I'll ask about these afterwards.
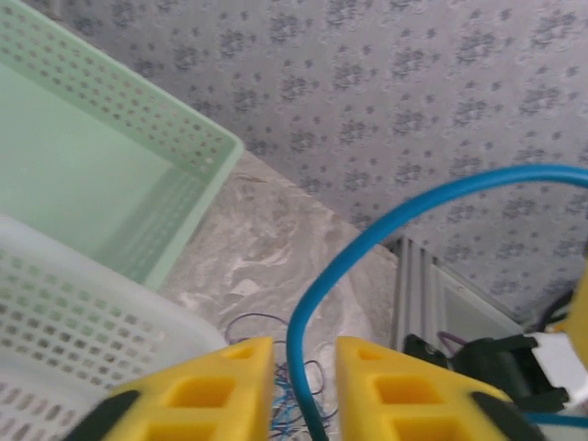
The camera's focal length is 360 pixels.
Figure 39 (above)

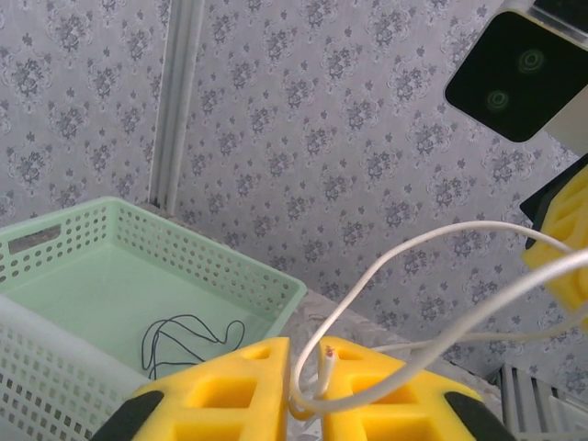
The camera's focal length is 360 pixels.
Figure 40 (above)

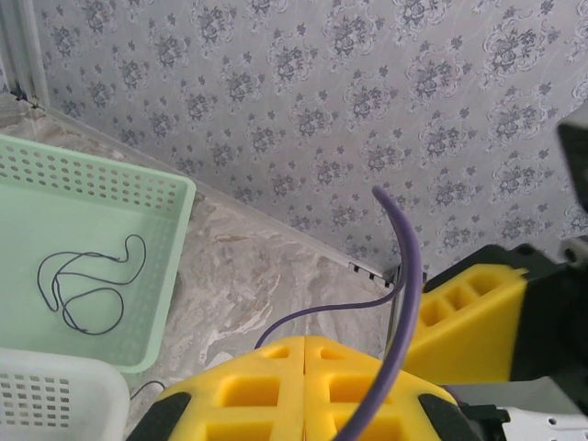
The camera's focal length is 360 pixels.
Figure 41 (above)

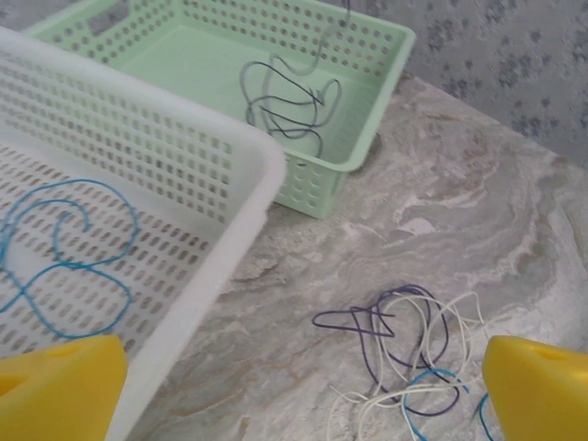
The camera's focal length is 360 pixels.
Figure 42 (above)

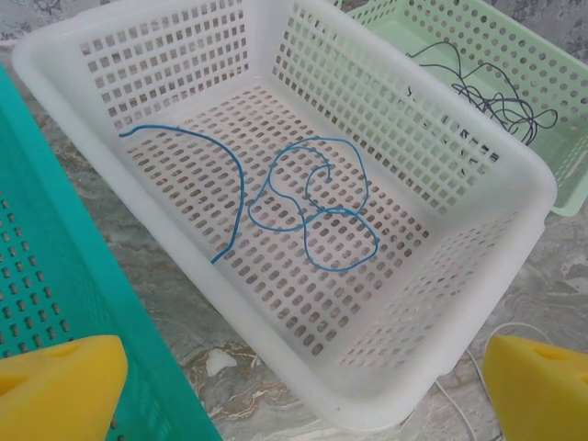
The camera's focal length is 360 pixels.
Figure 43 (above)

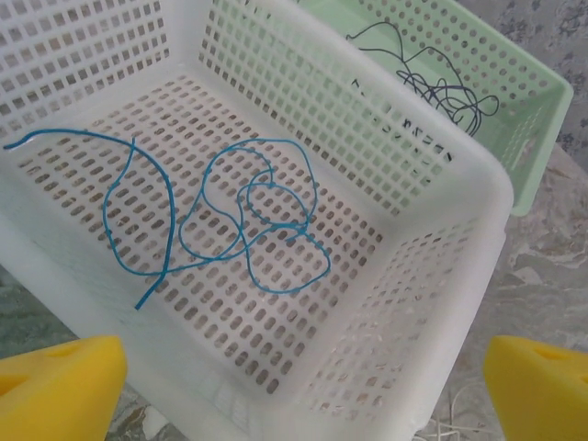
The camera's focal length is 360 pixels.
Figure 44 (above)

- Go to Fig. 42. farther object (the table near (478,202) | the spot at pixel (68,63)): table near (478,202)
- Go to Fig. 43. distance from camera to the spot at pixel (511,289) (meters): 0.343
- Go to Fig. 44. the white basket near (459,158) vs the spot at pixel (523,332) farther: spot at pixel (523,332)
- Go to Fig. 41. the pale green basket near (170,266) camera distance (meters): 0.386
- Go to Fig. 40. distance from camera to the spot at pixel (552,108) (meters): 0.135
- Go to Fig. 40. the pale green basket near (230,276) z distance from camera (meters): 0.511
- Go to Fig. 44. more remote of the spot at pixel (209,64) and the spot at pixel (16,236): spot at pixel (209,64)
